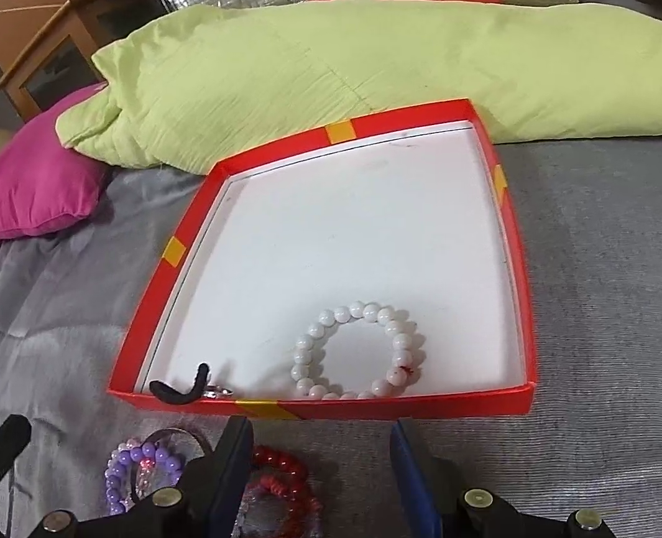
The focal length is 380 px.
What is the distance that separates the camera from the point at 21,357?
0.365 metres

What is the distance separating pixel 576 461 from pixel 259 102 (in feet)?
1.271

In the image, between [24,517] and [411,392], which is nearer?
[411,392]

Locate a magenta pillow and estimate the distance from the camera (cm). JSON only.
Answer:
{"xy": [26, 192], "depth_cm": 47.7}

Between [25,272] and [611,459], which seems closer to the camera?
[611,459]

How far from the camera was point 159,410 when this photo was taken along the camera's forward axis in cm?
22.8

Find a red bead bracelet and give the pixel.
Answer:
(281, 494)

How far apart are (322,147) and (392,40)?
12.8 centimetres

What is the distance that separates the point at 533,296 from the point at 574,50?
0.793 ft

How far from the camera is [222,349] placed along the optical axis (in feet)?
0.796

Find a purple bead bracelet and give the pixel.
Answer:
[138, 475]

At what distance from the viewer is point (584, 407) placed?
0.140 meters

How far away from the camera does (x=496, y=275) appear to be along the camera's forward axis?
7.95 inches

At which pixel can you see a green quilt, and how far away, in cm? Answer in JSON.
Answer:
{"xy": [404, 74], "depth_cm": 31.5}

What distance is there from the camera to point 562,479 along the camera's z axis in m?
0.122

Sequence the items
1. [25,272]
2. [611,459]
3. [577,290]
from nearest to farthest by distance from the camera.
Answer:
1. [611,459]
2. [577,290]
3. [25,272]

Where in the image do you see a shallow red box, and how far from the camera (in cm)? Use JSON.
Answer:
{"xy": [312, 408], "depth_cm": 16.9}

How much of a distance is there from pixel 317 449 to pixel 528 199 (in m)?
0.216

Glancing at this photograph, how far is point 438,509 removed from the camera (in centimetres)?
6.9

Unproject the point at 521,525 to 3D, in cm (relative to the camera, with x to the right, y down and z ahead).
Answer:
(4.1, 5.2, 5.9)

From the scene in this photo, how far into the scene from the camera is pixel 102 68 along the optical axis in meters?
0.412

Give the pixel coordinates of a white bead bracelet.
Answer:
(354, 351)

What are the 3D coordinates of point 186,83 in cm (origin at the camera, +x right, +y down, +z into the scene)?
(-15.4, -21.0, 36.5)
